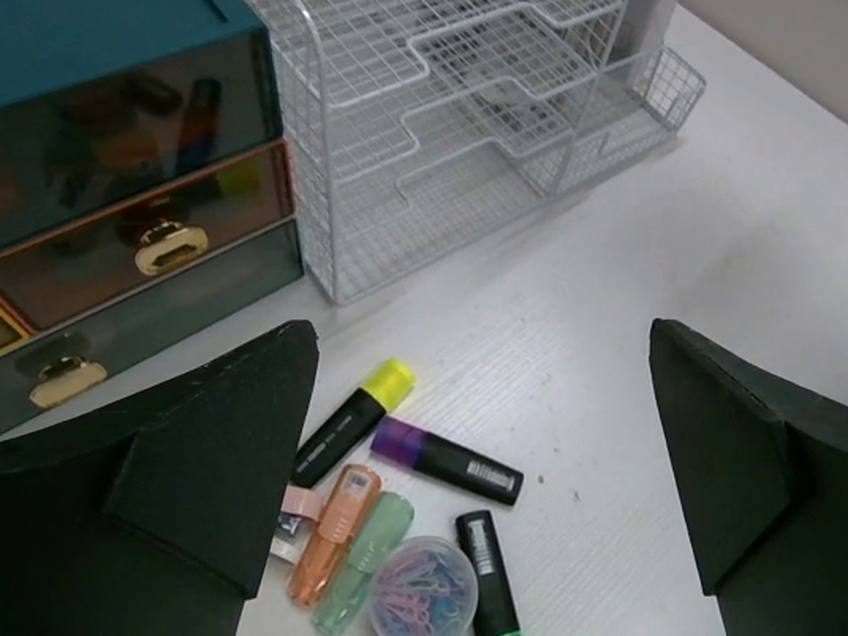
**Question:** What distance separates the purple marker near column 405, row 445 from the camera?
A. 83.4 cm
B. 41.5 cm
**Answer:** B

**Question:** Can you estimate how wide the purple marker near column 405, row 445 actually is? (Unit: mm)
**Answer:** 25 mm

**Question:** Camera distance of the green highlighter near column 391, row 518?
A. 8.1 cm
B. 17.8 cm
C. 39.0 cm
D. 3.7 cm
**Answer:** C

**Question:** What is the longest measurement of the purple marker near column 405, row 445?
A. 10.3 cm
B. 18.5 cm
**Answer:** A

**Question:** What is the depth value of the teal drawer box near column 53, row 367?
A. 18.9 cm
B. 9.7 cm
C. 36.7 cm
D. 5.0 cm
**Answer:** C

